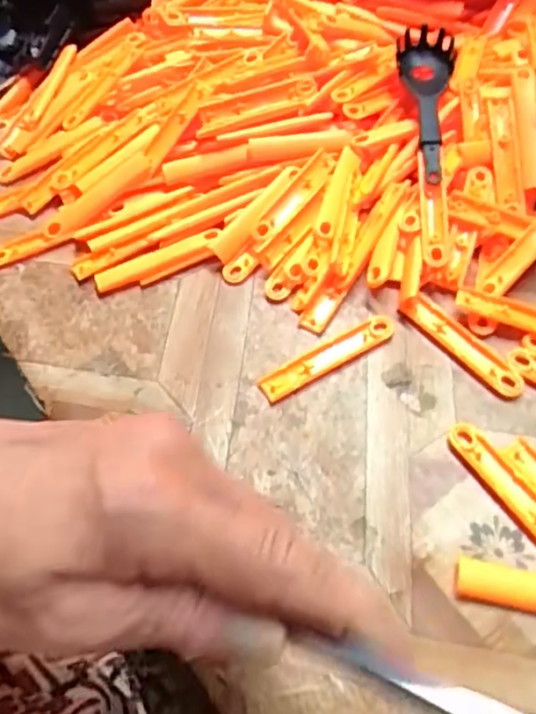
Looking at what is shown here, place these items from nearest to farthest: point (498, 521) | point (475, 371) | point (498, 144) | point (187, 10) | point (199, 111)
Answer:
point (498, 521)
point (475, 371)
point (498, 144)
point (199, 111)
point (187, 10)

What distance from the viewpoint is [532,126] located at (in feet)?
1.09

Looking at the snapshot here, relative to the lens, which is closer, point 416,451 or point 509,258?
point 416,451

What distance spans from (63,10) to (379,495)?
1.351 feet

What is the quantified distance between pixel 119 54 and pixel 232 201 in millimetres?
161

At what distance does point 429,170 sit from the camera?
335mm

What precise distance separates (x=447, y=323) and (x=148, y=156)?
210 millimetres

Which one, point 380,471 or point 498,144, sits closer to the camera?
point 380,471

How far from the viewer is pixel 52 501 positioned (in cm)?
17.7

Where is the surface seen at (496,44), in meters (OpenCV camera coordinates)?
(0.157, -0.215, 0.400)

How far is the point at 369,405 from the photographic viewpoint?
1.001ft

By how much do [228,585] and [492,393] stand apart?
0.18m

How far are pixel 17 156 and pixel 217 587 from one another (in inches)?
13.79

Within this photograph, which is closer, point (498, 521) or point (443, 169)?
point (498, 521)

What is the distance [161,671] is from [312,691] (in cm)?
10.7

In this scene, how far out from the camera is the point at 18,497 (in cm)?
18.0

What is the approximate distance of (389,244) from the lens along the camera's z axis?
1.105ft

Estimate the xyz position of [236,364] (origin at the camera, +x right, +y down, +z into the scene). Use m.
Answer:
(-0.016, 0.004, 0.325)

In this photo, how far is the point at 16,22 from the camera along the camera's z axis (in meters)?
0.46

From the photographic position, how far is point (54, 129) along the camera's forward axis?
0.42 metres

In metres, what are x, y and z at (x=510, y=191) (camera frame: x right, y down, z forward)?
(0.136, -0.093, 0.335)

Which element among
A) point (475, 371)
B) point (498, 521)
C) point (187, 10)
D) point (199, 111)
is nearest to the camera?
point (498, 521)

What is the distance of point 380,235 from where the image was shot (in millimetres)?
339
